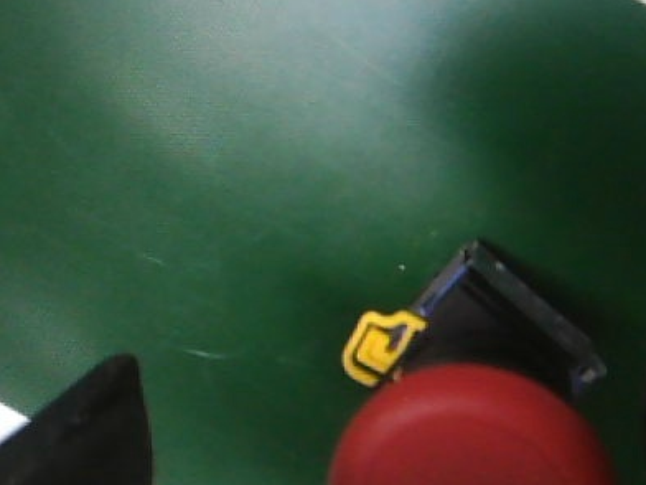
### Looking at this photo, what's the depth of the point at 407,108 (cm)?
17.0 cm

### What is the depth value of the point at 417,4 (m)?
0.165 m

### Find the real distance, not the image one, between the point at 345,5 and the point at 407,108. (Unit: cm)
2.5 cm

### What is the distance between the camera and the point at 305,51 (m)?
0.173 m

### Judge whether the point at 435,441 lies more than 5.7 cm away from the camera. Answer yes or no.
yes

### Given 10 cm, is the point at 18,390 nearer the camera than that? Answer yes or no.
no

